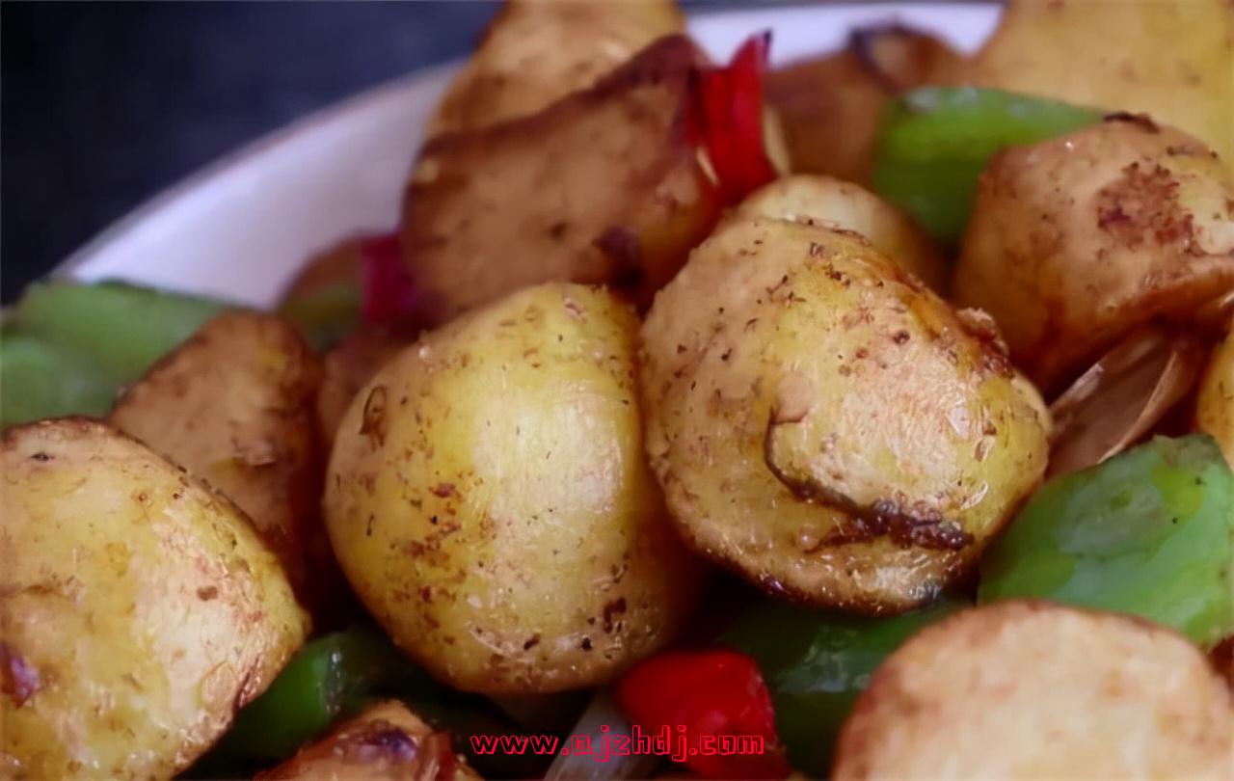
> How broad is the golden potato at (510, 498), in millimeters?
36 mm
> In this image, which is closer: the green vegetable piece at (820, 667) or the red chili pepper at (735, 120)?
The green vegetable piece
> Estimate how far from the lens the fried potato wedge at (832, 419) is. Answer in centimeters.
15.7 cm
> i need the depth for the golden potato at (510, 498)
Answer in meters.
0.168 m
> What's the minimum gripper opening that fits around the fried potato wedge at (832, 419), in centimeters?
3.6 cm
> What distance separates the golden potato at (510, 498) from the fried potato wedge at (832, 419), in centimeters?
3.2 cm
